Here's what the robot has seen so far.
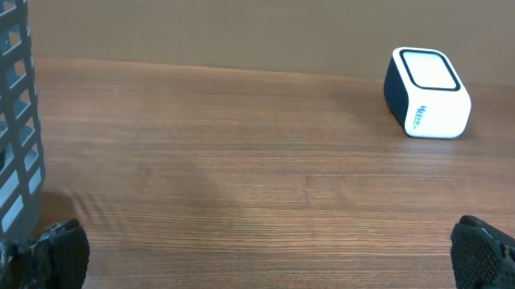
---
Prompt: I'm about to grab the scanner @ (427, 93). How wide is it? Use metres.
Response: About 0.114m, judging by the image.

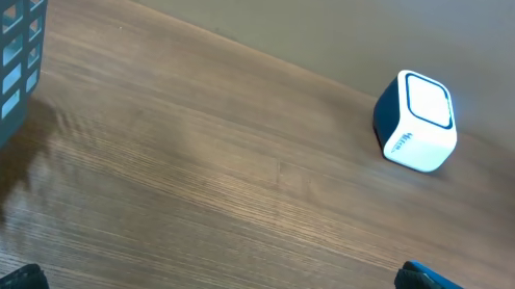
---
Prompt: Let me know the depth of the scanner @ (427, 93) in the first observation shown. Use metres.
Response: The camera is 0.463m from the scanner @ (427, 93) in the first observation shown.

